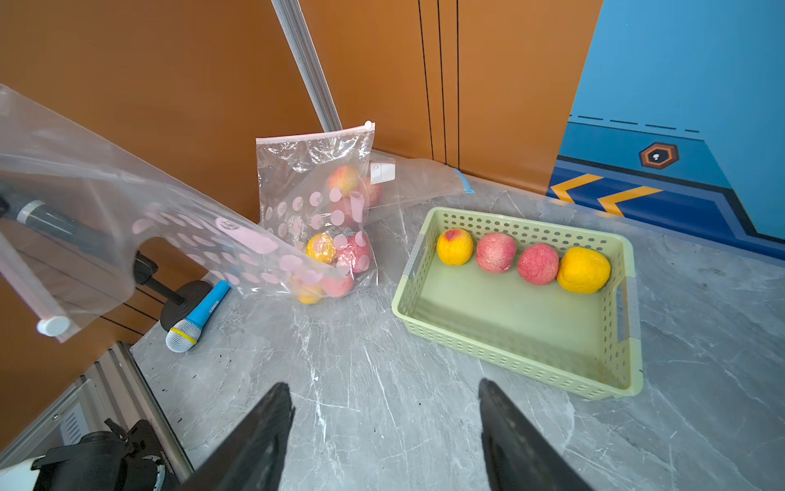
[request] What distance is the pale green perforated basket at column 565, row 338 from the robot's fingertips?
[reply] 41.8 cm
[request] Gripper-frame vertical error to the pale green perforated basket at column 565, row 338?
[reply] down by 21.4 cm
